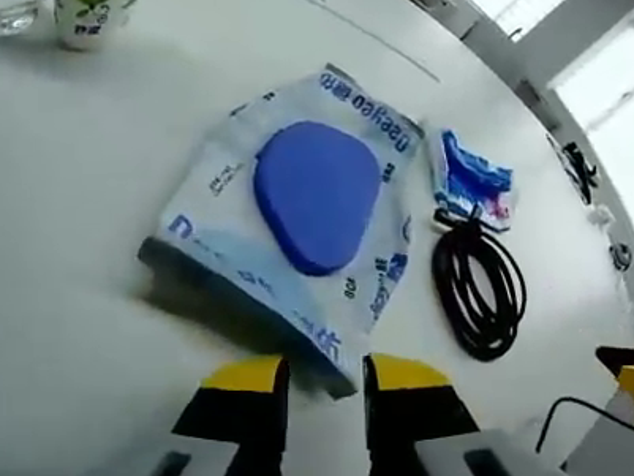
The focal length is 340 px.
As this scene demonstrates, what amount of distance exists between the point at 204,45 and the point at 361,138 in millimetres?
138

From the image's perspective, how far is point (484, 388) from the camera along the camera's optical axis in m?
0.21

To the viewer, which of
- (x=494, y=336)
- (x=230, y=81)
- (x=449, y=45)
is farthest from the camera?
(x=449, y=45)

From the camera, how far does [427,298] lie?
8.44 inches

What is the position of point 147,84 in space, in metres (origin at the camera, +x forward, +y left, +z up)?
(0.165, 0.101, 0.088)

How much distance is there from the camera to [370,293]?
17.8cm

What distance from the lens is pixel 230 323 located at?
13.8 centimetres

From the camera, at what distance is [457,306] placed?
215 mm

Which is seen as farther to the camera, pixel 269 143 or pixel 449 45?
pixel 449 45

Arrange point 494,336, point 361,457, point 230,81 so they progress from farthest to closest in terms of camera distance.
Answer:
point 494,336
point 230,81
point 361,457

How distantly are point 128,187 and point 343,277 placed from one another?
0.12 m

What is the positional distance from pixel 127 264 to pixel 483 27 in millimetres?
1972

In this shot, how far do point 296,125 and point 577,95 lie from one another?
298.9 cm

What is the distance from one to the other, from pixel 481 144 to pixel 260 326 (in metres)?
0.43

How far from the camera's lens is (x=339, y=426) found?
0.14 metres

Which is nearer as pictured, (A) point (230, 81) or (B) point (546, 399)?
(A) point (230, 81)

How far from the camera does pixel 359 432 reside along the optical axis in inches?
5.69

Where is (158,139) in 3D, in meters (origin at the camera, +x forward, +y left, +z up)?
(0.155, 0.083, 0.050)

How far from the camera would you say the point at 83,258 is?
0.369ft

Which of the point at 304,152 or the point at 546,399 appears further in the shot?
the point at 546,399

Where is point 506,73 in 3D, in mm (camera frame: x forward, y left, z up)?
(1483, -1063, 900)

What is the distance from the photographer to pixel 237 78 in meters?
0.21

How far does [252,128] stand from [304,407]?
0.485 ft
